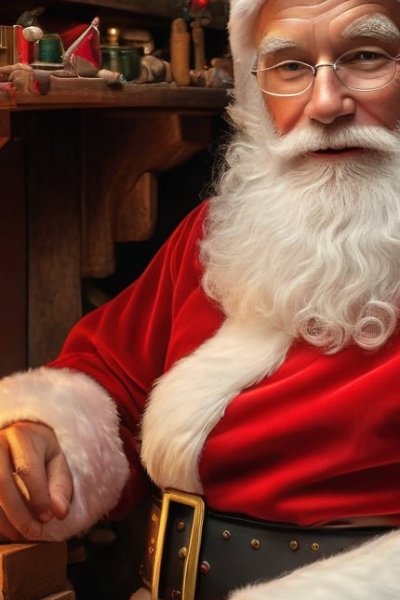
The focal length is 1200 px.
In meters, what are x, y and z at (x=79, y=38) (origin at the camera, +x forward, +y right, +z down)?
(2.35, -0.23, -0.50)

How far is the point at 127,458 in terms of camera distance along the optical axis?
2.19m

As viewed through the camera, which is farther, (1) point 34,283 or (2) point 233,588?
(1) point 34,283

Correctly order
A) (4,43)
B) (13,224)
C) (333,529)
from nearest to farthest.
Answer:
(333,529)
(4,43)
(13,224)

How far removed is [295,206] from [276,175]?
100 millimetres

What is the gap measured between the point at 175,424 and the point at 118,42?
1056mm

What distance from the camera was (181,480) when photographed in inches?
77.2

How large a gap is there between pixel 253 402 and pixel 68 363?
519 mm

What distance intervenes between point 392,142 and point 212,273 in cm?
42

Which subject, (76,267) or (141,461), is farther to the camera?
(76,267)

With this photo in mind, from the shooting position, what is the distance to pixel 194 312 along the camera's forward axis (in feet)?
7.21

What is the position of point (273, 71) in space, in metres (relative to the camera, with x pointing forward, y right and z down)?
(2.04, 0.12, -0.38)

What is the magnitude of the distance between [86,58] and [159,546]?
956 millimetres

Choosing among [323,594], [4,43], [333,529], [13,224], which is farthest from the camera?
[13,224]

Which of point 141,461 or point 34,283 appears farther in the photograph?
point 34,283

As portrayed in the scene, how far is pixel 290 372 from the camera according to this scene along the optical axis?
1.93 meters

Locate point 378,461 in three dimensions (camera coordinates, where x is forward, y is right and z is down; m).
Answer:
(1.79, 0.27, 0.24)

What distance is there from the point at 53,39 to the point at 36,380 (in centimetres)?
62

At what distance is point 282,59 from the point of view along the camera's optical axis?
2000 mm

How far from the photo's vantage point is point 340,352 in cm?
189

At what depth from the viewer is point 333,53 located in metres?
1.94

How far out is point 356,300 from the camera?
190 cm

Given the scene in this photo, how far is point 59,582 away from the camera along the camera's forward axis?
199 cm
